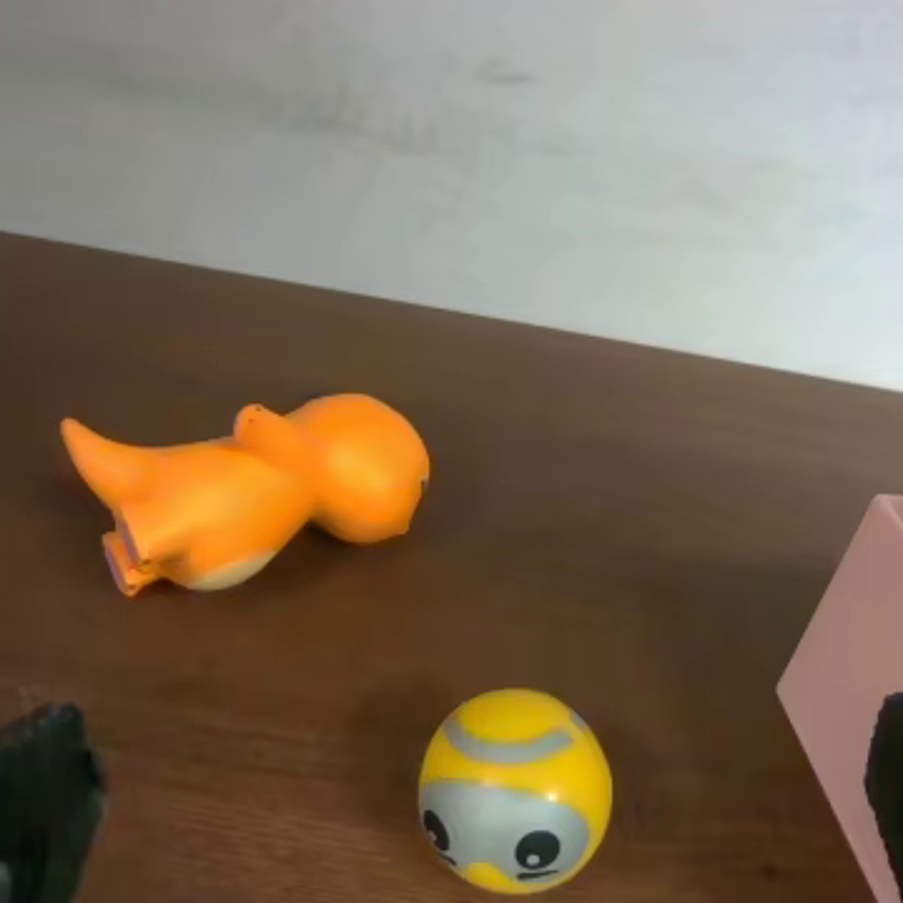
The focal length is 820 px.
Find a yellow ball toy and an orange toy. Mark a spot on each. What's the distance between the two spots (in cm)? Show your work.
Yellow ball toy: pixel (515, 803), depth ≈ 22.5 cm
Orange toy: pixel (214, 500), depth ≈ 30.6 cm
Difference in the image plane ≈ 13.6 cm
Depth difference = 30.6 − 22.5 = 8.1 cm
Total distance = √(difference in the image plane² + depth difference²) = √(13.6² + 8.1²) = 15.8 cm
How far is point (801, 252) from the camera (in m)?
0.586
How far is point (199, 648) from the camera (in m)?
0.310
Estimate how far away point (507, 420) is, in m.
0.498
